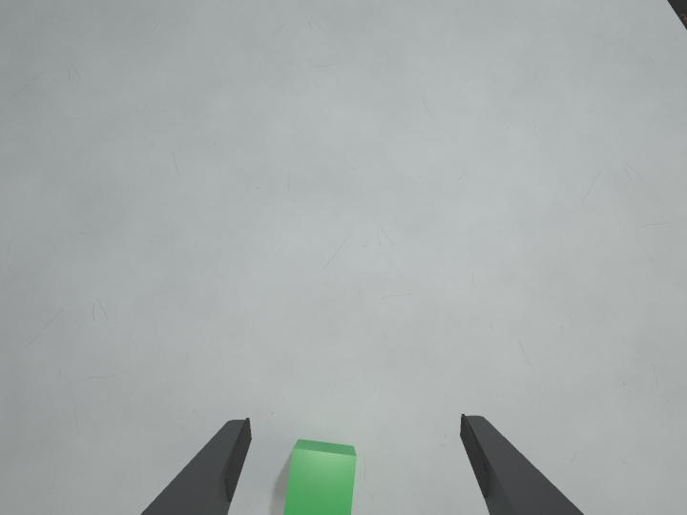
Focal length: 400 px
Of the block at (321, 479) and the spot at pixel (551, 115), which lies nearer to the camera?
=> I'd say the block at (321, 479).
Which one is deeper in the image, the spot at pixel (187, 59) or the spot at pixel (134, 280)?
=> It would be the spot at pixel (187, 59).
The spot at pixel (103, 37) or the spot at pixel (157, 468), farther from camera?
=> That's the spot at pixel (103, 37).
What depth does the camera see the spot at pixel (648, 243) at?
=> It's 0.245 m away.
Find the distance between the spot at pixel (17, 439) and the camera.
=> Maybe 0.206 m.
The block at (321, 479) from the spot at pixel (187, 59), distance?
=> I'd say 0.274 m.
